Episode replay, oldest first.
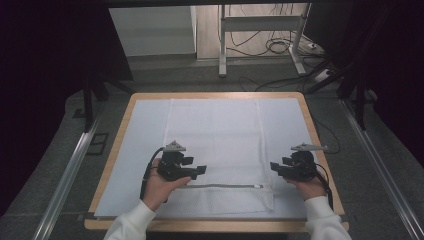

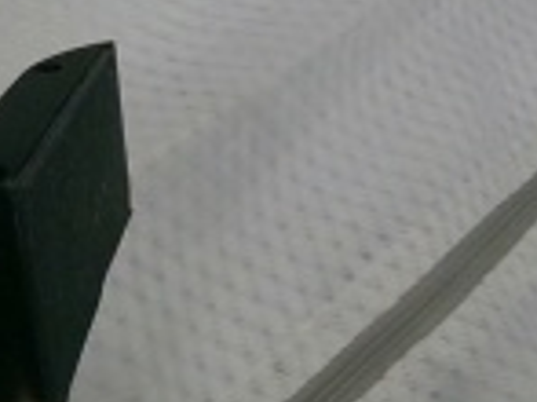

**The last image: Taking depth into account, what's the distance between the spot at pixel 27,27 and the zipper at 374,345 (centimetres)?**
11.4 centimeters.

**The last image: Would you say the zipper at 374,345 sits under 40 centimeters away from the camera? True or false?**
True.

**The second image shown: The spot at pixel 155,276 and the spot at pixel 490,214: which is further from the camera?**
The spot at pixel 490,214.

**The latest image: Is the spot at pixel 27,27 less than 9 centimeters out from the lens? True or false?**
False.

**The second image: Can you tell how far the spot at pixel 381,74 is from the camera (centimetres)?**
21.9 centimeters.

